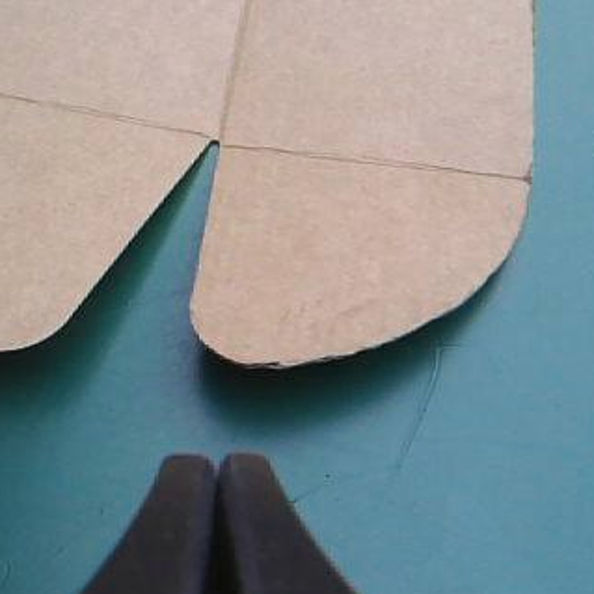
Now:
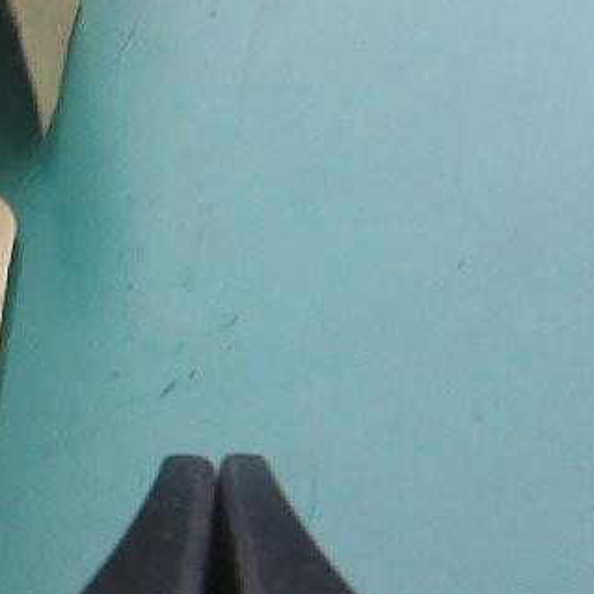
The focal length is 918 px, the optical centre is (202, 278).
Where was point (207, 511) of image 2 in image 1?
on the gripper
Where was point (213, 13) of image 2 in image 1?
out of view
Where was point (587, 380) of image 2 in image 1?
out of view
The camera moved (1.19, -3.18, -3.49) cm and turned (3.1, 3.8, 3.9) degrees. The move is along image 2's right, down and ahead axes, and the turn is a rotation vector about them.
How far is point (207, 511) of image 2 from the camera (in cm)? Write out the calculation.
Match in image 1: it moves with the camera, so can't triangulate
Depth by eye ≈ 10.1 cm
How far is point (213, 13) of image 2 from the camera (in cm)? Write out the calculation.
Match in image 1: out of view, so can't triangulate
Depth by eye ≈ 40.6 cm
